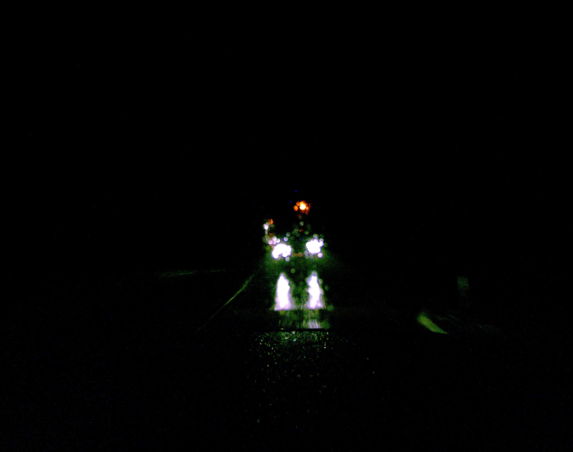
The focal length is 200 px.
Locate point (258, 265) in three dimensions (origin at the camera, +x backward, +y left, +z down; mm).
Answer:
(-9669, 1408, 1771)

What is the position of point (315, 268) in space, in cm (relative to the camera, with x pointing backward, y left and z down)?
(-876, -120, 175)

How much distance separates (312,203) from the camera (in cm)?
3931

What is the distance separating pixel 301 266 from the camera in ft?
30.7

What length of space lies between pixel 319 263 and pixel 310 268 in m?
1.29

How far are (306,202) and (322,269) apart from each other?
33153 millimetres

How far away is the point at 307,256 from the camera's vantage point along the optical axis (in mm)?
9597

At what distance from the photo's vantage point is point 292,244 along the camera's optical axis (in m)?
9.80

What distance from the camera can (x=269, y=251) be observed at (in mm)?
16550

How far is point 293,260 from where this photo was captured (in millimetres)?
8905

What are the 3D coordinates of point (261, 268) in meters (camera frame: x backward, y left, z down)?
(-8.74, 1.12, 1.75)

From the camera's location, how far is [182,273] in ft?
26.0

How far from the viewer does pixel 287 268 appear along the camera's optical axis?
910 centimetres

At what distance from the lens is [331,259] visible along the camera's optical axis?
37.2 ft
